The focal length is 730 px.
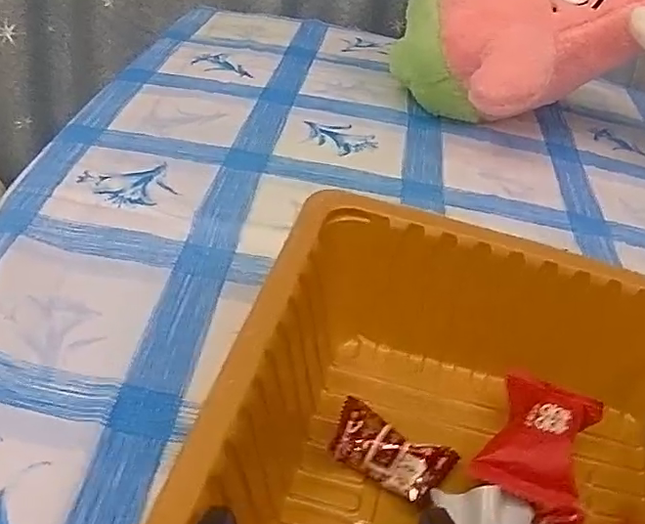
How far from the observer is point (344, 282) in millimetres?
341

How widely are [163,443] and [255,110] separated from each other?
0.317 meters

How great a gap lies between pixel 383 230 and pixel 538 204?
19.8 centimetres

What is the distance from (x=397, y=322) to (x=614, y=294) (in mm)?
105

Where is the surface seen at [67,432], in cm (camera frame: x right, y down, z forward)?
(-10.8, 7.0, 28.8)

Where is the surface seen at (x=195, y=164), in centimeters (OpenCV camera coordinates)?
(-8.2, -6.4, 46.9)

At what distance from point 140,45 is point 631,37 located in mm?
562

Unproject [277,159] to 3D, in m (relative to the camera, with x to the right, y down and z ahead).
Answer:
(-0.031, -0.069, 0.488)

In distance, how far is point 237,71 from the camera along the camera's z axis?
606 mm

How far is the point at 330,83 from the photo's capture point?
0.609 m

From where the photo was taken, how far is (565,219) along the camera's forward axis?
0.476m

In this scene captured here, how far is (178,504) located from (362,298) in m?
0.167

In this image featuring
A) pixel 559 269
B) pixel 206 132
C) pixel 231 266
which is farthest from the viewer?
pixel 206 132

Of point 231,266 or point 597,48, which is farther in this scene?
point 597,48

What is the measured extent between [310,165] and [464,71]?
0.140 m

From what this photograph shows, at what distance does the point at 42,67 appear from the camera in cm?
84.7

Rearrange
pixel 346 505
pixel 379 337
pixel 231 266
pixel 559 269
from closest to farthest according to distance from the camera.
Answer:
pixel 346 505
pixel 559 269
pixel 379 337
pixel 231 266

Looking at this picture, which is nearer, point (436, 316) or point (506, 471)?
point (506, 471)

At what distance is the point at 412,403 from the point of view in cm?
32.7

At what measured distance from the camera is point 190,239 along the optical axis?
405 mm

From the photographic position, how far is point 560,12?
526 millimetres

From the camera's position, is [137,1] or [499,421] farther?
[137,1]

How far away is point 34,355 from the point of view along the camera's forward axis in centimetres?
31.9
